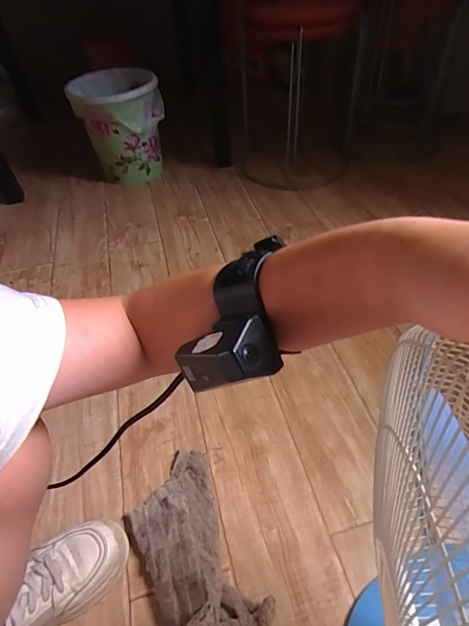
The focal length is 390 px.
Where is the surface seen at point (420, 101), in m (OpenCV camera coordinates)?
(0.590, -0.671, 1.225)

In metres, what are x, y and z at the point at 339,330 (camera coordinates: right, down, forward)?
(0.057, 0.010, 0.210)

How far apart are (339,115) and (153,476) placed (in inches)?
47.19

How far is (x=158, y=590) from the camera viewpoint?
522 mm

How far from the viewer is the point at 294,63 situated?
3.407 ft

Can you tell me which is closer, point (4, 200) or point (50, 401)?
point (50, 401)

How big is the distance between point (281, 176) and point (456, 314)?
1164 mm

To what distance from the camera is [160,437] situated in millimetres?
684

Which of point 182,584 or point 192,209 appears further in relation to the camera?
point 192,209

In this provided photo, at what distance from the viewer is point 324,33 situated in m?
1.018

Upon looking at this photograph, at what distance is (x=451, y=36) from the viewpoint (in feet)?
3.612

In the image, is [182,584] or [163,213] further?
[163,213]

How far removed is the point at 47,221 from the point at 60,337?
104.4 centimetres

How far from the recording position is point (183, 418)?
0.705 meters

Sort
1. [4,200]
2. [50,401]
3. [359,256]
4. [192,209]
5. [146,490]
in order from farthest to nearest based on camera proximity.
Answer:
[4,200] > [192,209] > [146,490] > [50,401] > [359,256]

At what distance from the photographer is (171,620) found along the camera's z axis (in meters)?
0.495

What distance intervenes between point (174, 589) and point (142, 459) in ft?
0.661

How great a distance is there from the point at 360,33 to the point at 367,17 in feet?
0.119

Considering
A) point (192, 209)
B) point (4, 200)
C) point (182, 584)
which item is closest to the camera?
point (182, 584)

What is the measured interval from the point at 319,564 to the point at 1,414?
519 millimetres

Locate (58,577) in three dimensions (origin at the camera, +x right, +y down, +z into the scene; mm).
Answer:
(-225, 338, 494)

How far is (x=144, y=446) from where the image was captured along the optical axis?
2.217 ft

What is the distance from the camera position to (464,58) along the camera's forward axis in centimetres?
117.6
